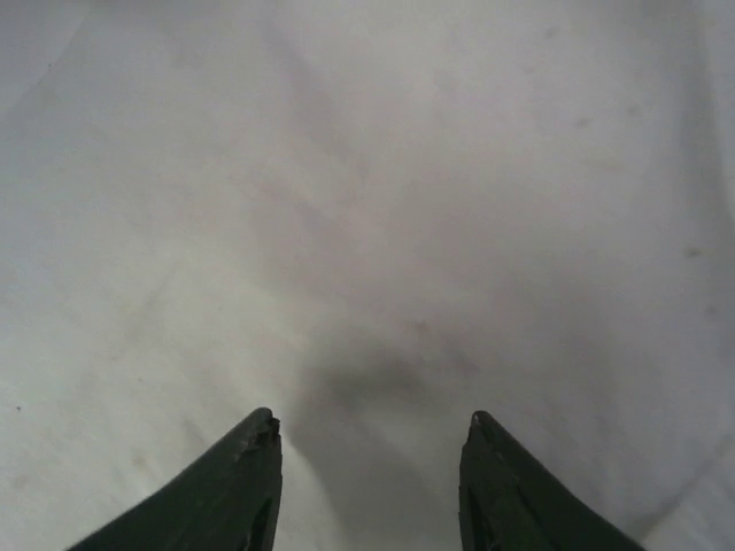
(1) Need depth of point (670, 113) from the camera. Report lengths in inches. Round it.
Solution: 4 in.
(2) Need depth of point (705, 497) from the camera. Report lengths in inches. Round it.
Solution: 4 in.
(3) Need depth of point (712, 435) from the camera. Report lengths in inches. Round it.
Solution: 4 in.
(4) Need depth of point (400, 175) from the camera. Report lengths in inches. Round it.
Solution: 4 in.
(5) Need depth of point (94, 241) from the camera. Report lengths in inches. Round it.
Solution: 5 in.
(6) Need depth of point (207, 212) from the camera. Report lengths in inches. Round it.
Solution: 4 in.
